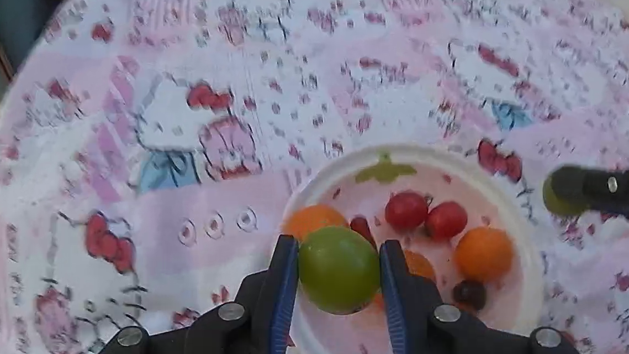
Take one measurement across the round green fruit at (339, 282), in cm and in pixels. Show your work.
True size ≈ 3.3 cm
Edges: (339, 225), (339, 315)
Size in the image = 315 - 225 = 90 px
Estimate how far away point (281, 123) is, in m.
0.28
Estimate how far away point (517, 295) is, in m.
0.22
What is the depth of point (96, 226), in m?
0.19
